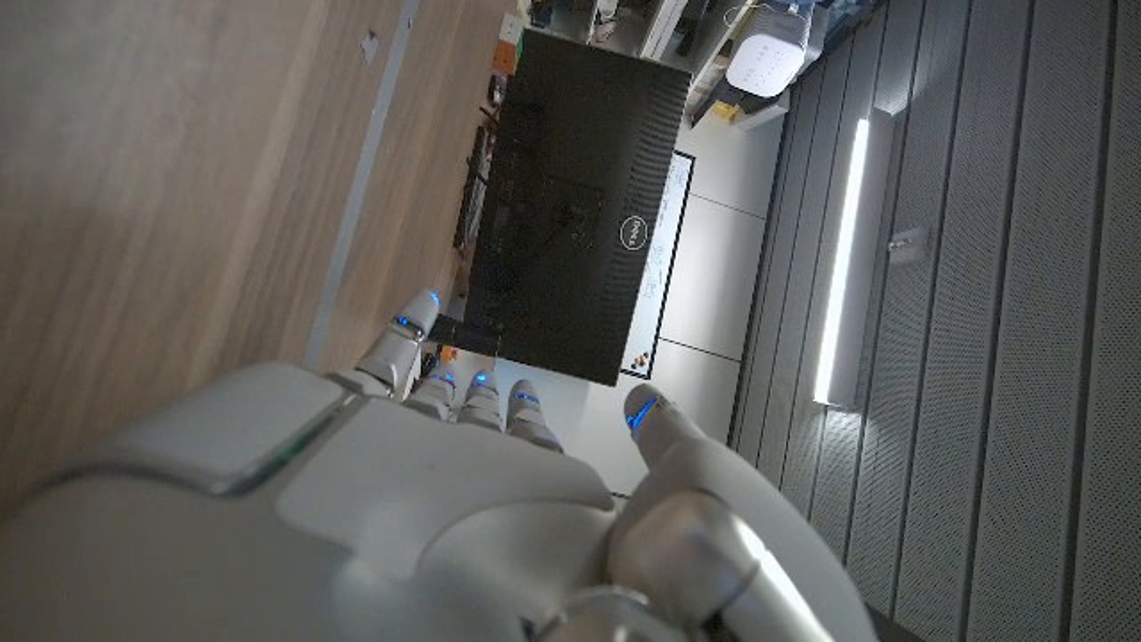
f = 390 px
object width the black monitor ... 35.0 cm
